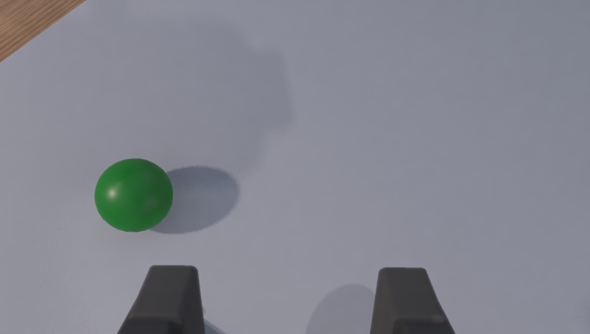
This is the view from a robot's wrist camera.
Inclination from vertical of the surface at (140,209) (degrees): 40
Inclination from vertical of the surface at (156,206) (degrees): 26
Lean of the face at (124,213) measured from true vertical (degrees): 41
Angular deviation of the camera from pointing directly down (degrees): 24
